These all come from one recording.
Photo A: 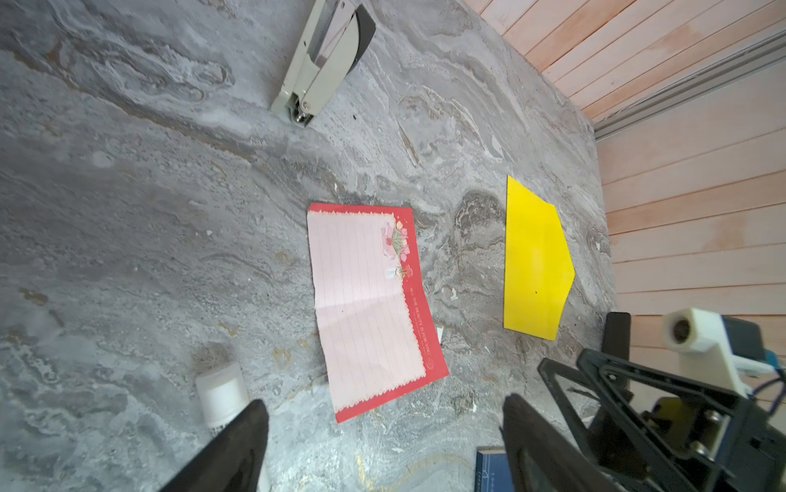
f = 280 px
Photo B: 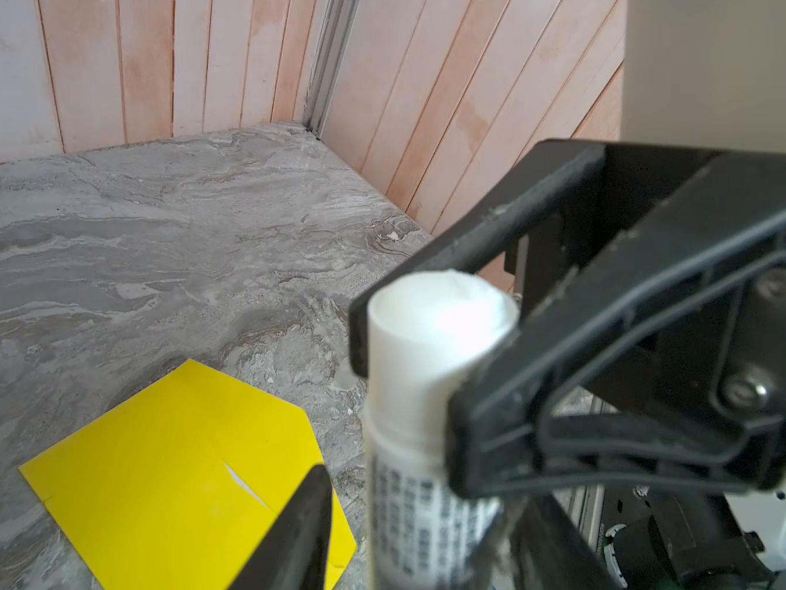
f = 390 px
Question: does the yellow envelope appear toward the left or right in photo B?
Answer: left

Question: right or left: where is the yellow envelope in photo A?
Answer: right

